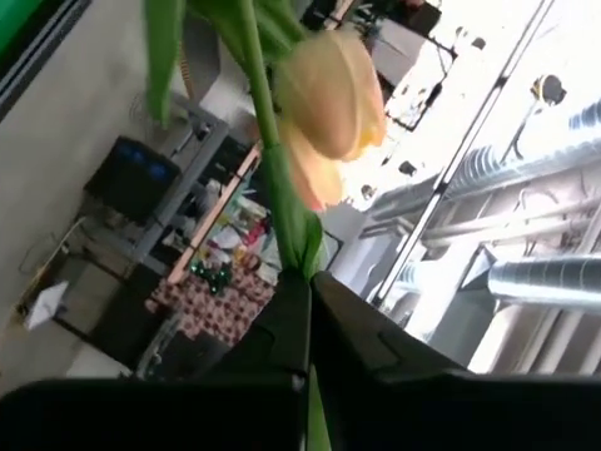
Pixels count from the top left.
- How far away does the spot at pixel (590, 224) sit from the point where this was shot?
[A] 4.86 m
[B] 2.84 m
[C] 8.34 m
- [B] 2.84 m
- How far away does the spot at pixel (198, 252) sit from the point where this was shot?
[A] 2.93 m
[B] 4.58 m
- [A] 2.93 m
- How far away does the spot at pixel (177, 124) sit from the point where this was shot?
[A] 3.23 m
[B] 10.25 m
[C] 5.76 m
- [A] 3.23 m
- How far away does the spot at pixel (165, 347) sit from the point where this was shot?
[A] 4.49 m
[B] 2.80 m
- [B] 2.80 m
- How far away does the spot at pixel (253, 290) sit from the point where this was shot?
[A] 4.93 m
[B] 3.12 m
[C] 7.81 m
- [B] 3.12 m
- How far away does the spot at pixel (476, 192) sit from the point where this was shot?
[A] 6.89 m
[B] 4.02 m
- [B] 4.02 m
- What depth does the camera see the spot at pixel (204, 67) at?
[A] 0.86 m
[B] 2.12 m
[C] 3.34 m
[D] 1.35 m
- [C] 3.34 m
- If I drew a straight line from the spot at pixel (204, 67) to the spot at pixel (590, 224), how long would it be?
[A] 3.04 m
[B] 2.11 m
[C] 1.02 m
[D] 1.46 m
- [A] 3.04 m
